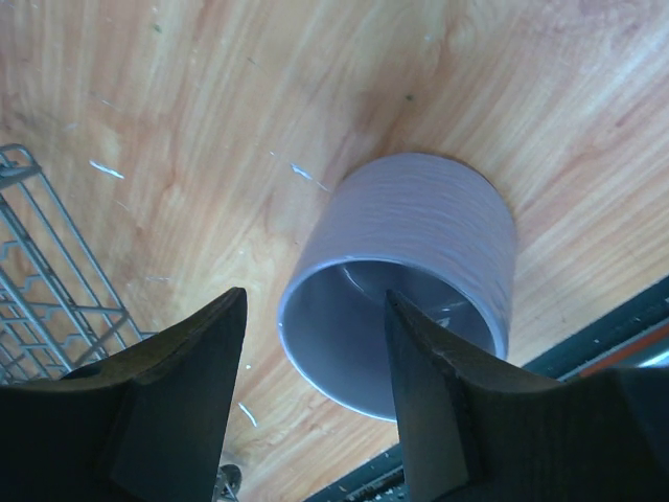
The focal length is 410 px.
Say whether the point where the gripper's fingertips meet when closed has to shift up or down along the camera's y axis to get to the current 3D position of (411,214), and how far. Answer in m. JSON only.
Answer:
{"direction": "up", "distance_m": 0.032}

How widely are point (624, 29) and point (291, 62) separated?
13.8cm

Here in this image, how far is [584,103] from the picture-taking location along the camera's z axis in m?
0.17

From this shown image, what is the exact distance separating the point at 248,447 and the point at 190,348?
38.1 centimetres

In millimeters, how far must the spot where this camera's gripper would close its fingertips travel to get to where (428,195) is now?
63

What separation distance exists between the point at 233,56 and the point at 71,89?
0.389 feet

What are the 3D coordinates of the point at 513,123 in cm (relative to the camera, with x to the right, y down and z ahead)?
(8.2, -5.6, 18.1)

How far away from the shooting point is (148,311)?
1.133 feet

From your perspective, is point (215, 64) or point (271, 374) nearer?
point (215, 64)

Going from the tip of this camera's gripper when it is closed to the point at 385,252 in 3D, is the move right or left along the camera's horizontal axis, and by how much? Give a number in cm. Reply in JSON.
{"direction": "right", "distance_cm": 2.5}

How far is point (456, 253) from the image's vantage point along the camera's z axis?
0.14 m

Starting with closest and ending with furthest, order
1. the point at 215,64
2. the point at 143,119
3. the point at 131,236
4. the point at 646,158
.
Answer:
the point at 646,158, the point at 215,64, the point at 143,119, the point at 131,236

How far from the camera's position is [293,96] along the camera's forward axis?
0.21 metres

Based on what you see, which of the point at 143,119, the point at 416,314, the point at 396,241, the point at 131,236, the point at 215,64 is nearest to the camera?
the point at 416,314

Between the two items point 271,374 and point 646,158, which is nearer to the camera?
point 646,158

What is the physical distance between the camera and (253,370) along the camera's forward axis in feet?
1.13

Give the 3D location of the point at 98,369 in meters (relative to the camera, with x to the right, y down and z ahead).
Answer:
(-0.045, 0.024, 0.078)

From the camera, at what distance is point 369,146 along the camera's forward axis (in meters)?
0.21

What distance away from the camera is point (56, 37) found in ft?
0.76

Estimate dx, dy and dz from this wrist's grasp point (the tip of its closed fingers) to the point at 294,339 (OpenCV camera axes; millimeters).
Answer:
(-10, 21, 32)

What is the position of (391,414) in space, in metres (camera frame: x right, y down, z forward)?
(0.027, 0.075, 0.182)

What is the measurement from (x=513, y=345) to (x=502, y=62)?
0.533 feet

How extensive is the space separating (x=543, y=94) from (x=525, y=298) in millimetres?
110

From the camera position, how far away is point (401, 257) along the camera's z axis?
0.442ft

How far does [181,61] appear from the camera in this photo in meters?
0.22

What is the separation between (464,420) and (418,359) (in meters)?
0.03
